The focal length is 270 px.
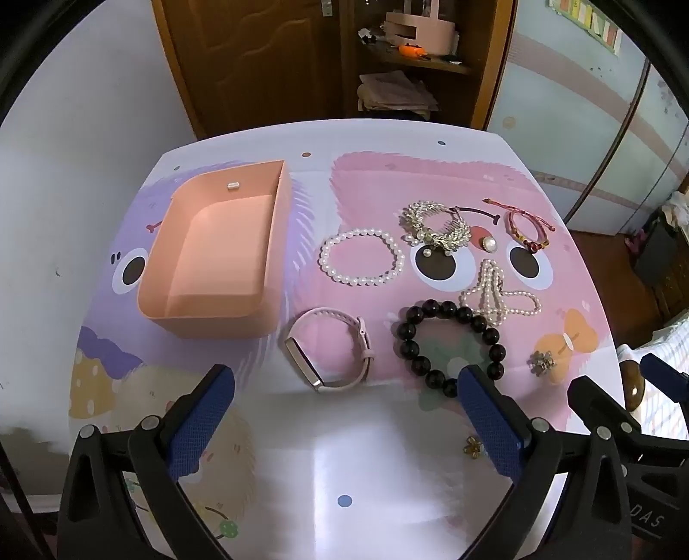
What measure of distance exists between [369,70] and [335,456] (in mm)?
1440

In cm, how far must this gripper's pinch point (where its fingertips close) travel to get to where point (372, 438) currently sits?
8.6

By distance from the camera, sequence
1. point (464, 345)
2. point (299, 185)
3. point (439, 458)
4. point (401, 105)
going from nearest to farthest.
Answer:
point (439, 458) < point (464, 345) < point (299, 185) < point (401, 105)

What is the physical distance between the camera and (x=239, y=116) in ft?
3.740

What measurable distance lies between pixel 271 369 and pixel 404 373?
0.104 meters

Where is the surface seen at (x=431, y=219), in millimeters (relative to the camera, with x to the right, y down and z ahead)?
(96, -80, 271)

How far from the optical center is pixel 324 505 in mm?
147

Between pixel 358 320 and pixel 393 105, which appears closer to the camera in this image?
pixel 358 320

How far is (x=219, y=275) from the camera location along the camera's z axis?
0.792 ft

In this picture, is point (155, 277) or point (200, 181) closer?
point (155, 277)

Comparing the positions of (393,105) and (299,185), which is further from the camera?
(393,105)

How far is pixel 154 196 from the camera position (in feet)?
1.042

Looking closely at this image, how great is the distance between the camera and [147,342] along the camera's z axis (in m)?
0.209

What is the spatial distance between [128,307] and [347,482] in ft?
0.927

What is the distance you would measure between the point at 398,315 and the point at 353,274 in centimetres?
5.5

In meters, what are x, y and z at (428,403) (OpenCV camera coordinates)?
(0.065, 0.085, 0.183)

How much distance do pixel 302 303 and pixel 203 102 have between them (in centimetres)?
147.6

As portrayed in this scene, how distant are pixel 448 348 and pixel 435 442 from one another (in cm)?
7.7

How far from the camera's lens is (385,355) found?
20.3 centimetres

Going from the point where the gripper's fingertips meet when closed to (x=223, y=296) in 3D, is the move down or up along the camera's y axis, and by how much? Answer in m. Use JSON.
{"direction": "up", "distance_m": 0.032}

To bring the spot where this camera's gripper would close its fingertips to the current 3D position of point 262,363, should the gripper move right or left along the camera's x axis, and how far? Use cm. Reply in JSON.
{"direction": "left", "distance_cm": 6.4}

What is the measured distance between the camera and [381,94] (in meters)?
0.837

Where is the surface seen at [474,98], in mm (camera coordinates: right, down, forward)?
(399, -588, 567)

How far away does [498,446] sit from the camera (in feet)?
0.217

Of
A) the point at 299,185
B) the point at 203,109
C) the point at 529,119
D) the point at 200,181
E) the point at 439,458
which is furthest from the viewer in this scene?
the point at 203,109

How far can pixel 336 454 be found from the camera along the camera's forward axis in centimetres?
16.7

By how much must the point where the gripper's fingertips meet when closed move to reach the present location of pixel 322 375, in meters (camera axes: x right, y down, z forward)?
(-0.016, 0.029, 0.066)
